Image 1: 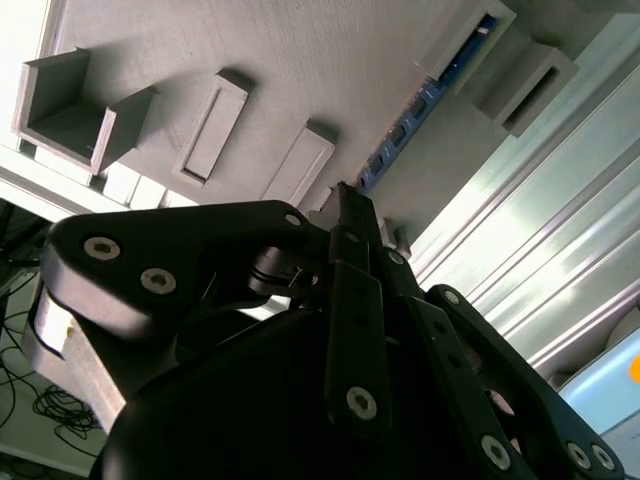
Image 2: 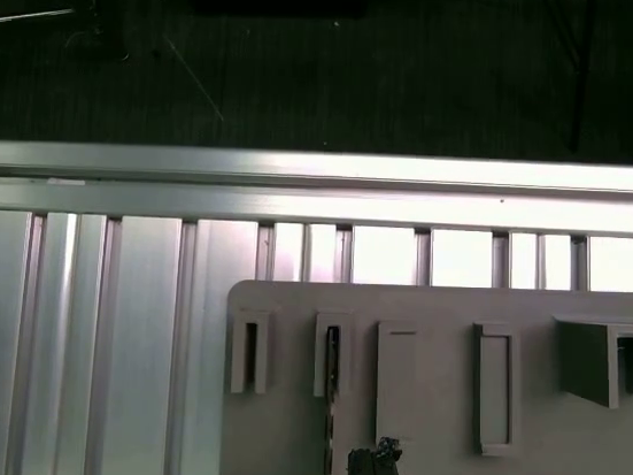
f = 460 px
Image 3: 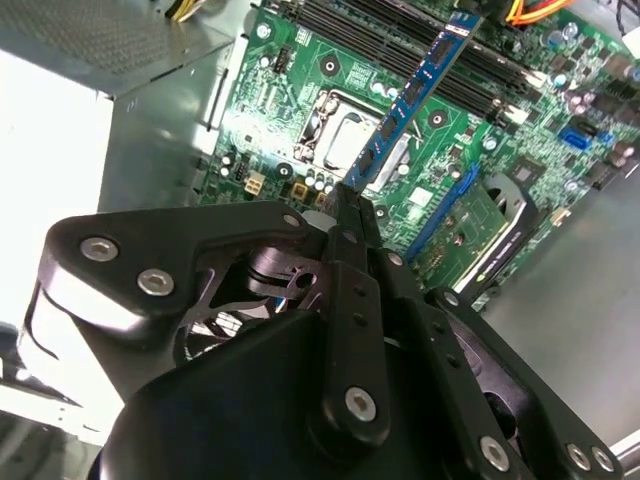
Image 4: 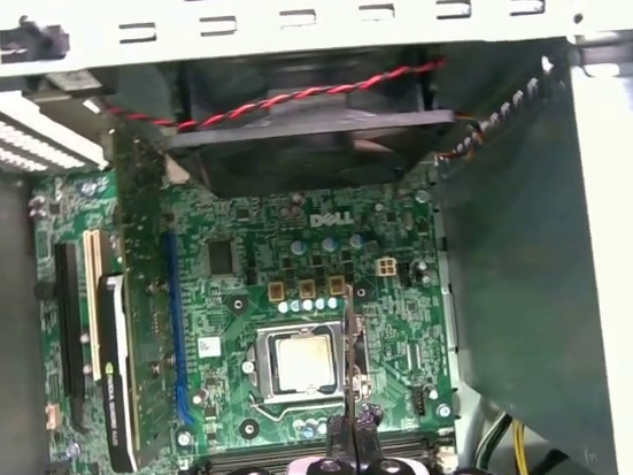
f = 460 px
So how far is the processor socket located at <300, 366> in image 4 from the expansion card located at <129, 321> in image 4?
4.1 inches.
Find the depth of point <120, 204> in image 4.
8.2 inches.
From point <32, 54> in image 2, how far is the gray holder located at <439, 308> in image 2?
49.5 inches.
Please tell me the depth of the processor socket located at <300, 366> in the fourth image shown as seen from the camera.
10.5 inches.
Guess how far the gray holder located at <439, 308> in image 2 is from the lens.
8.5 inches.
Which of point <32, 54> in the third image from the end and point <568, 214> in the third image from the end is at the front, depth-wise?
Point <568, 214> in the third image from the end.
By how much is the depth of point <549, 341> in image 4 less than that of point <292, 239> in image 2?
2.3 inches.
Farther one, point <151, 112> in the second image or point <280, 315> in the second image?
Point <151, 112> in the second image.
